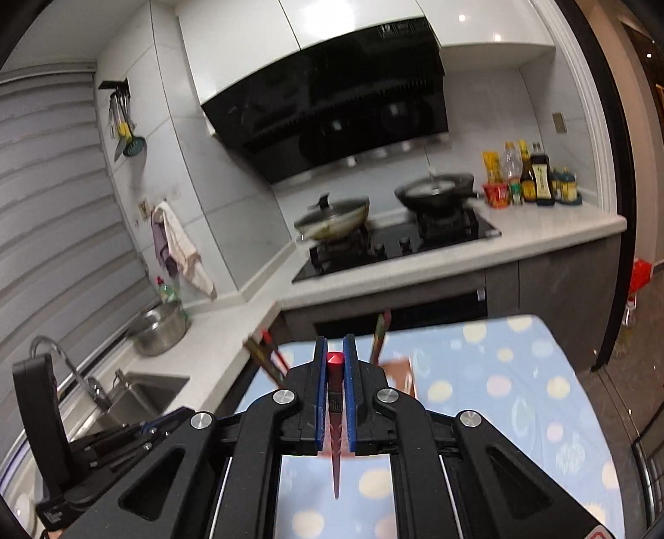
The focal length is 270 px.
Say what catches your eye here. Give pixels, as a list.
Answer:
- floor (592, 376)
- red chopstick (334, 441)

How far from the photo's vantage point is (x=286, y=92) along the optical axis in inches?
31.08

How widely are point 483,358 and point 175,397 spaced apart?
693 millimetres

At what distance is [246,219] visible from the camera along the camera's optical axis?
41.66 inches

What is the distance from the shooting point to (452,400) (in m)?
0.373

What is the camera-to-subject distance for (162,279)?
968 mm

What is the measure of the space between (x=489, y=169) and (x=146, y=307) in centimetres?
166.6

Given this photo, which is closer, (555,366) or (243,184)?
(555,366)

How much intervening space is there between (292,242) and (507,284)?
3.445 feet

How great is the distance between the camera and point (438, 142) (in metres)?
1.068

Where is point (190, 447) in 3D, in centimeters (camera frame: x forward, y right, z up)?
(4.9, -3.6, -4.4)

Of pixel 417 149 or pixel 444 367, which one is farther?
pixel 417 149

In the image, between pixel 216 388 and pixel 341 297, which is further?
pixel 341 297

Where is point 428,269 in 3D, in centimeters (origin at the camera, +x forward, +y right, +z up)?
(72.6, 27.4, 0.1)

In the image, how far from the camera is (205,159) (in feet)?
2.818

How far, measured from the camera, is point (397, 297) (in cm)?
79.2

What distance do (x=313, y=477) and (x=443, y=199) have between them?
0.856m

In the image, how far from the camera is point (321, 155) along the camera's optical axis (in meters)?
1.125
